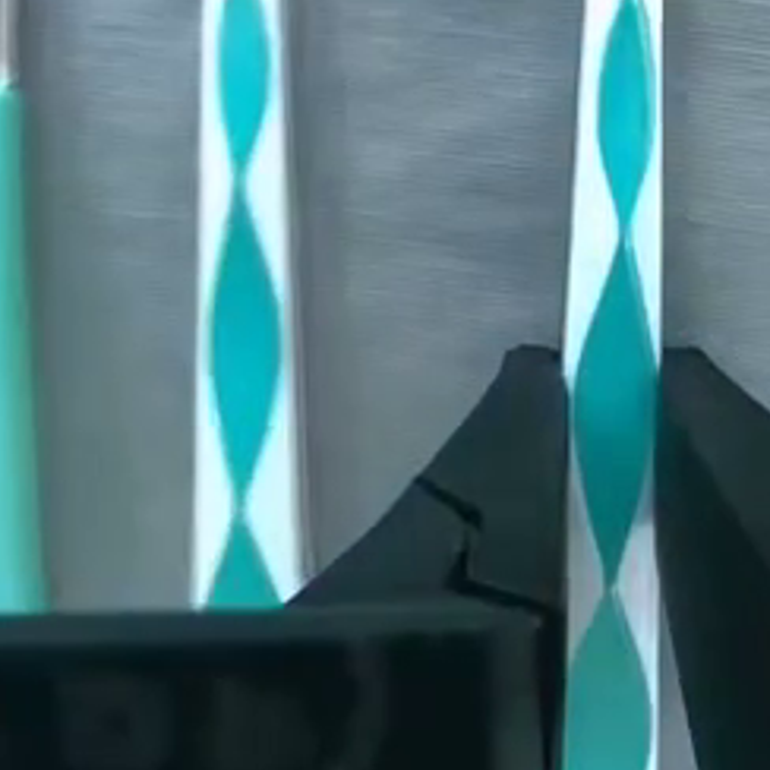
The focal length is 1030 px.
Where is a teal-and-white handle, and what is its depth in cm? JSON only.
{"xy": [244, 443], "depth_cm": 12.7}
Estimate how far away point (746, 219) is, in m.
0.127
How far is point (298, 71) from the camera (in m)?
0.129
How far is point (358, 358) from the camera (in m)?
0.131
